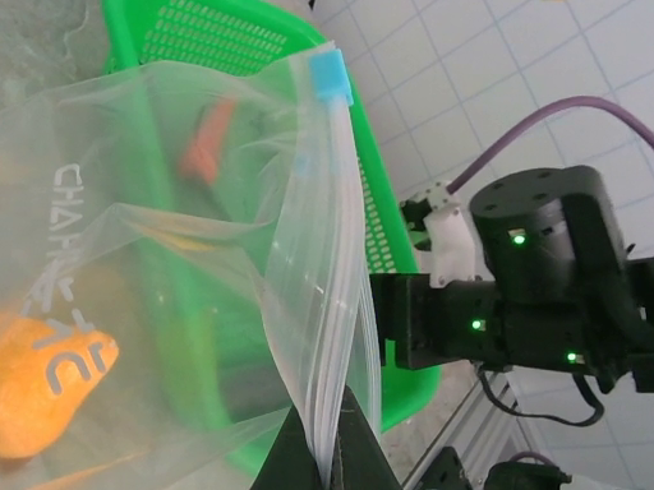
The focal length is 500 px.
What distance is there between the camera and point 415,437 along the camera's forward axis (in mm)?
556

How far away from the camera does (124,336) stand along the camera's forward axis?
33.5 centimetres

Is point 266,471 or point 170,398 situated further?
point 170,398

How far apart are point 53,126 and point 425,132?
52.3cm

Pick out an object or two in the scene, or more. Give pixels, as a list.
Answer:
- zipper (322,315)

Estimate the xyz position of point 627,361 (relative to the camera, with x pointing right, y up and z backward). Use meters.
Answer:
(0.159, -0.062, -0.266)

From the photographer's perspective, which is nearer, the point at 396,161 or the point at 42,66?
the point at 42,66

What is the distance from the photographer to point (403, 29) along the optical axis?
71.9 centimetres

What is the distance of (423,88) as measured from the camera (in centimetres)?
72.3

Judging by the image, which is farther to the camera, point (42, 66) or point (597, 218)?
point (42, 66)

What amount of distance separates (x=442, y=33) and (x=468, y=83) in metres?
0.08

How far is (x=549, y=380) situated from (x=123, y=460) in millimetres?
613

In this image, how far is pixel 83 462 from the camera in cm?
31.0

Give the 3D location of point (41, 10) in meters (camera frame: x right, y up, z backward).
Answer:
(-0.227, 0.186, -0.387)

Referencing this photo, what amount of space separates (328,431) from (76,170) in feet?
1.08

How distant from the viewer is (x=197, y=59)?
1.465 ft

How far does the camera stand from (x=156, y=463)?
13.24 inches

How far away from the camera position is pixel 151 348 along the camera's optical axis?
344 mm
